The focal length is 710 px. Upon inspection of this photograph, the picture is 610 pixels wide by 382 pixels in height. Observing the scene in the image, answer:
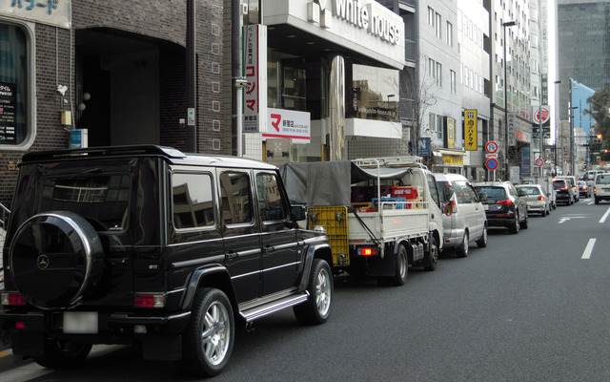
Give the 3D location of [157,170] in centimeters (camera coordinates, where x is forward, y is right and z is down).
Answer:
(595, -124, -17)

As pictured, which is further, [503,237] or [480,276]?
[503,237]

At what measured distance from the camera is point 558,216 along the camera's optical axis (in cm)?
3447

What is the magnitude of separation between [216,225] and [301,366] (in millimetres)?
1540

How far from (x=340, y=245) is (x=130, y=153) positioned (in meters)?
5.86

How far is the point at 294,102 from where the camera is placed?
29.6 metres

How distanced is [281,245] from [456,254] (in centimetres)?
1044

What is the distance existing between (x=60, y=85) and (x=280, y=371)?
11.4 meters

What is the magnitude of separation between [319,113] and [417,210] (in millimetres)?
17991

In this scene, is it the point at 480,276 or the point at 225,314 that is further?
the point at 480,276

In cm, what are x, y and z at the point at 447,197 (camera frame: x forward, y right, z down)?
(1598, 322, 14)

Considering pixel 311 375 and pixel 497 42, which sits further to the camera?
pixel 497 42

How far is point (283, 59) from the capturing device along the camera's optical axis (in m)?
29.4

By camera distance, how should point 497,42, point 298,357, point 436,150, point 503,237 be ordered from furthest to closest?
1. point 497,42
2. point 436,150
3. point 503,237
4. point 298,357

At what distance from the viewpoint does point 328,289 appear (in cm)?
905

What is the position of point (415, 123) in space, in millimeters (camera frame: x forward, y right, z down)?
(38375, 5964, -3640)

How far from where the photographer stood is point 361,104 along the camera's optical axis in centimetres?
3162

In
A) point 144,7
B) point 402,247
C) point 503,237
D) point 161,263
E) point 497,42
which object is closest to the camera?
point 161,263

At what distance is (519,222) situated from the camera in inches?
1005

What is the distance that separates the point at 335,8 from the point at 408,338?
20.9 meters

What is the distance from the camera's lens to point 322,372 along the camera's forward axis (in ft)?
20.9

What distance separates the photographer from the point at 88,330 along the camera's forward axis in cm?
589

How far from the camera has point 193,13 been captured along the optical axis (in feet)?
43.9
